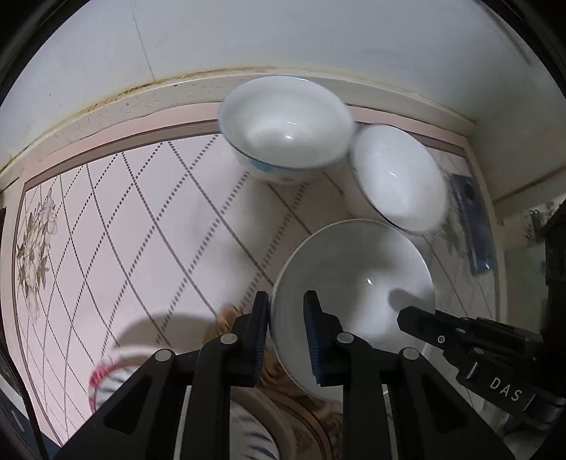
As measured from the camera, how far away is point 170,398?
0.048 meters

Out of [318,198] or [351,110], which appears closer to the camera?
[318,198]

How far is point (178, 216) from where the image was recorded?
7.74 inches

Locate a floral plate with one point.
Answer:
(106, 372)

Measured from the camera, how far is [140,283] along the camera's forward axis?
6.97 inches

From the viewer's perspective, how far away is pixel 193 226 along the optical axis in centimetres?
19.7

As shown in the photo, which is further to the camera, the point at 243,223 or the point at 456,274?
the point at 456,274

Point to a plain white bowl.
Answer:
(357, 283)

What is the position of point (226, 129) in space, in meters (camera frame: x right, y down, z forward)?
(-0.051, -0.098, 0.169)

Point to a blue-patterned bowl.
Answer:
(287, 124)

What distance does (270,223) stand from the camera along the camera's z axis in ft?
0.681

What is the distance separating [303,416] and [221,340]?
0.174 m

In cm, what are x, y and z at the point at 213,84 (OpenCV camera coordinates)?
(-8.7, -19.2, 20.6)

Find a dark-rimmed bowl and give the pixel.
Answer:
(396, 177)

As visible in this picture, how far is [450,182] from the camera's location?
25.4 cm

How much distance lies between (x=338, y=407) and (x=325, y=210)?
0.702ft

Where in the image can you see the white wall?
(248, 35)

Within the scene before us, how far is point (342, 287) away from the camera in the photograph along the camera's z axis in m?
0.144

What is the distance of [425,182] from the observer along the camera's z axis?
0.192 m

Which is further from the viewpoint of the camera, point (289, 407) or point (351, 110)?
point (351, 110)

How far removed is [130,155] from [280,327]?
10.19 inches
